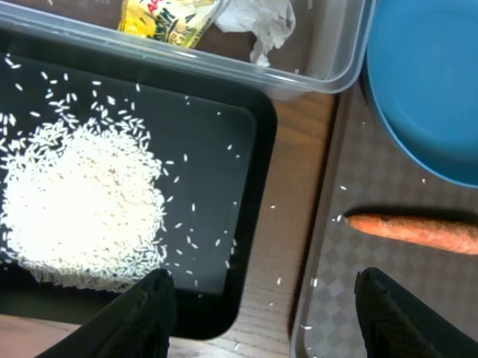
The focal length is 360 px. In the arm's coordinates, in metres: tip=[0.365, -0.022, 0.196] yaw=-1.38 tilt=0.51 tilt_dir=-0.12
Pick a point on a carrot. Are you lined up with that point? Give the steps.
Carrot: pixel (463, 238)
Where the gripper would land: (219, 208)
Error right in the image ≈ 0.200 m
Error up in the image ≈ -0.023 m
Image right, in the arm's axes = (cos(yaw), sin(yaw)) = (cos(-1.38), sin(-1.38)) = (0.190, -0.982)
Image up, in the arm's axes = (-sin(yaw), cos(yaw)) = (0.982, 0.190)
Move = error right · image right + error up · image up = 0.200 · (0.190, -0.982) + (-0.023) · (0.982, 0.190) = (0.015, -0.201) m
New position = tip + move = (0.365, -0.022) + (0.015, -0.201) = (0.380, -0.223) m
Distance to move = √(0.015² + (-0.201)²) = 0.202 m
Lined up (within 0.02 m)? 0.202 ≥ 0.02, so no
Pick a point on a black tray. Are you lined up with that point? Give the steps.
Black tray: pixel (222, 182)
Where the gripper would land: (219, 208)
Error right in the image ≈ 0.001 m
Error up in the image ≈ 0.021 m
Image right, in the arm's axes = (cos(yaw), sin(yaw)) = (cos(-1.38), sin(-1.38)) = (0.190, -0.982)
Image up, in the arm's axes = (-sin(yaw), cos(yaw)) = (0.982, 0.190)
Move = error right · image right + error up · image up = 0.001 · (0.190, -0.982) + 0.021 · (0.982, 0.190) = (0.021, 0.003) m
New position = tip + move = (0.365, -0.022) + (0.021, 0.003) = (0.386, -0.019) m
Distance to move = √(0.021² + 0.003²) = 0.021 m
Lined up (within 0.02 m)? 0.021 ≥ 0.02, so no
